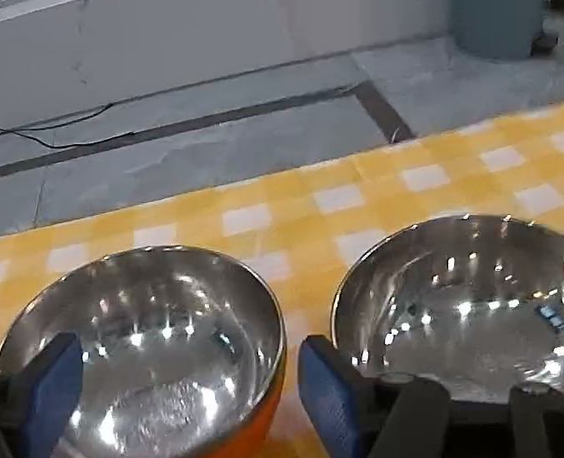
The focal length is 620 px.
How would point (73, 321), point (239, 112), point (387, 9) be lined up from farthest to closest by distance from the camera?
1. point (387, 9)
2. point (239, 112)
3. point (73, 321)

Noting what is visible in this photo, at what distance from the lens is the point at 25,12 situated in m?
1.318

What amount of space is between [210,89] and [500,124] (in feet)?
3.679

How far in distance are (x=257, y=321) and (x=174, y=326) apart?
0.136 feet

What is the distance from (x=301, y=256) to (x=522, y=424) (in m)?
0.293

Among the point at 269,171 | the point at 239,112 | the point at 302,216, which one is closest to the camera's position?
the point at 302,216

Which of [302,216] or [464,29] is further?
[464,29]

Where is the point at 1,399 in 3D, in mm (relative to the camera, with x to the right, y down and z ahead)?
(-44, 28, 90)

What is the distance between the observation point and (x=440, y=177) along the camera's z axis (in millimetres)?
417

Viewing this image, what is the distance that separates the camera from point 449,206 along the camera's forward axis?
39.2 centimetres

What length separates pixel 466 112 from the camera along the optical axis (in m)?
1.252

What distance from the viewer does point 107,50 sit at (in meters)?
1.417

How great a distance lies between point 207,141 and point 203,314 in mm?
1050

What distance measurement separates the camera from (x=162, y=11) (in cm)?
139.6

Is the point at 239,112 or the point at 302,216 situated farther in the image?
the point at 239,112

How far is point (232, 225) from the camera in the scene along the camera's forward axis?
406mm

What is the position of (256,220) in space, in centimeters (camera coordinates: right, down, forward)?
(-1.7, -0.6, 40.5)

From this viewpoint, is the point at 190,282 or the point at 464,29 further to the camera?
the point at 464,29

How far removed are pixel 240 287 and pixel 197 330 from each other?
28 mm

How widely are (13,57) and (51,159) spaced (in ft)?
0.941

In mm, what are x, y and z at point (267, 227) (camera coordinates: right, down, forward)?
(-9, -1, 399)

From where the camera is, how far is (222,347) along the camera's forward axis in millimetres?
263

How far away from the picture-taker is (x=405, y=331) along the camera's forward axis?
0.261 meters
